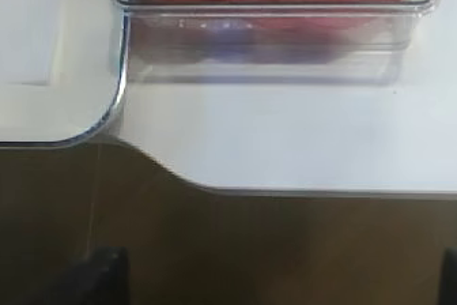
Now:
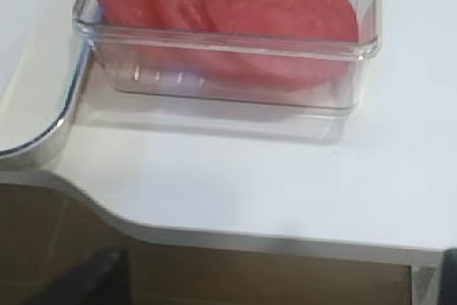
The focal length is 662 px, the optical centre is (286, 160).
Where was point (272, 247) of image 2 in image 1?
[336, 197]
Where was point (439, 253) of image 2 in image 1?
out of view
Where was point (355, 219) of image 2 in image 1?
[416, 168]
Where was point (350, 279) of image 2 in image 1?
hidden
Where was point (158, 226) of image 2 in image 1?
[225, 189]
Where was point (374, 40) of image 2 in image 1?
out of view
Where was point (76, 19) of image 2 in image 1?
out of view
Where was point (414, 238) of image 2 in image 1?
out of view
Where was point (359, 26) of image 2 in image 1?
out of view
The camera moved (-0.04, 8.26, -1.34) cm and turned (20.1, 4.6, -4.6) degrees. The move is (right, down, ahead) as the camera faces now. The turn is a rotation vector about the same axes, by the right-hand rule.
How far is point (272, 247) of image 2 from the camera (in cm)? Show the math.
In image 1: (336, 197)
Lens distortion: small
Corrected for the turn = (336, 197) rotated by (-20.1, -4.6, 4.6) degrees = (271, 447)
Parallax in y = 447 - 247 = 200 px
Pixels from centre = 447 - 160 = 287 px
Depth = (focal length * move down - pixels from centre * move ahead) / parallax = (662 * 8.26 - 287 * (-1.34)) / 200 = (5468.12 - (-384.58)) / 200 = 5852.7 / 200 = 29.3 cm
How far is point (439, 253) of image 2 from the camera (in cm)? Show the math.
In image 1: out of view, so can't triangulate
Depth: about 28.7 cm
